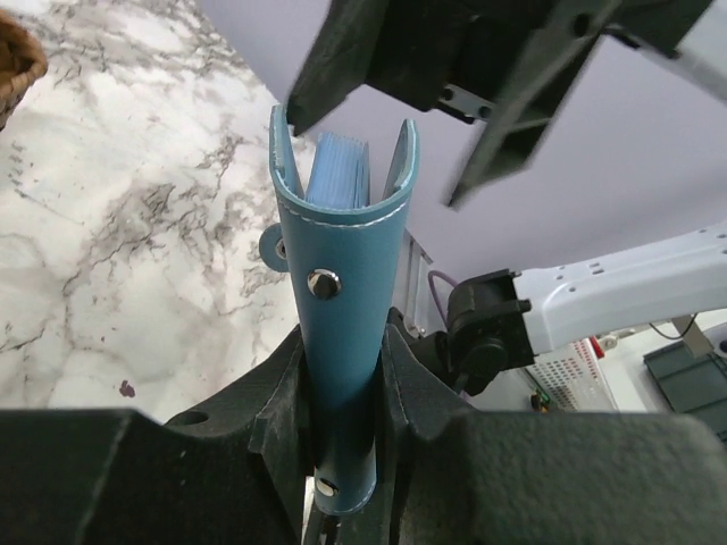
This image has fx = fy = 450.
Q1. the depth at the spot at 565,505 (centimeters)?
A1. 3.0 centimeters

Q2. Can you tell how far the spot at 266,157 is from the camera (centimeters)?
A2. 48.2 centimeters

Q3. Determine whether the spot at 149,256 is located at a distance greater than 10 centimeters from the camera.
A3. yes

Q4. closest to cam between the spot at 584,166 and the spot at 72,522?
A4. the spot at 72,522

